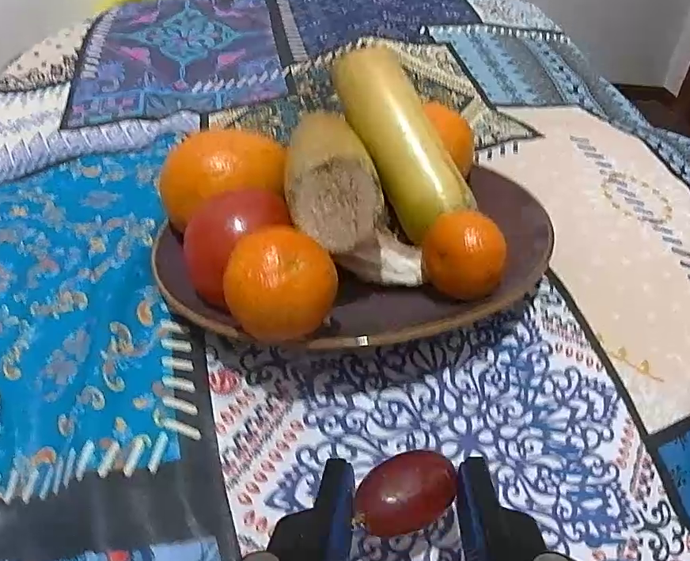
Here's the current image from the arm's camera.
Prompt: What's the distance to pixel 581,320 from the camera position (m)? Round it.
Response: The depth is 0.21 m.

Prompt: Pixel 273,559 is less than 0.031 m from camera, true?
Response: No

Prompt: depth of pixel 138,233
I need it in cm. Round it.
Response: I'd estimate 24 cm.

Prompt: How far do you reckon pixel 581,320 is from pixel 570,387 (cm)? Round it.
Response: Roughly 4 cm.

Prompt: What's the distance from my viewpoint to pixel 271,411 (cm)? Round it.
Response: Estimated at 18 cm.

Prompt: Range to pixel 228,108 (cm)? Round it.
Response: Pixel 228,108 sits about 37 cm away.

